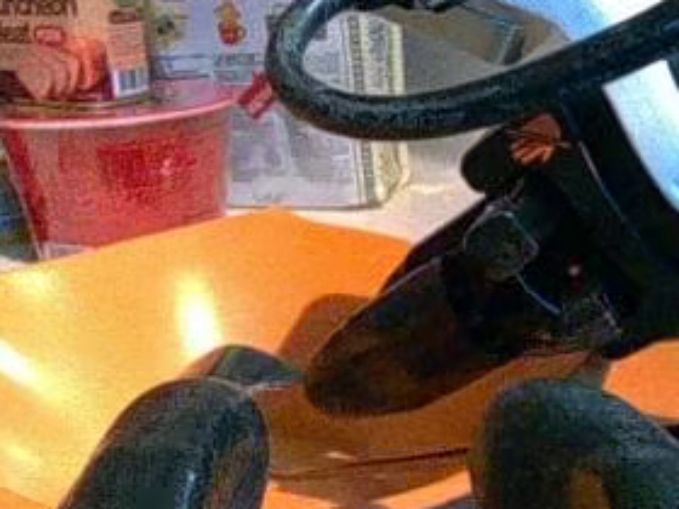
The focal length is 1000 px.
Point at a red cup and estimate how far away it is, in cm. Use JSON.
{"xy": [127, 173], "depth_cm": 48.6}
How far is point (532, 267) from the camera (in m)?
0.201
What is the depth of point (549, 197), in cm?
19.3
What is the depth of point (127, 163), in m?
0.483
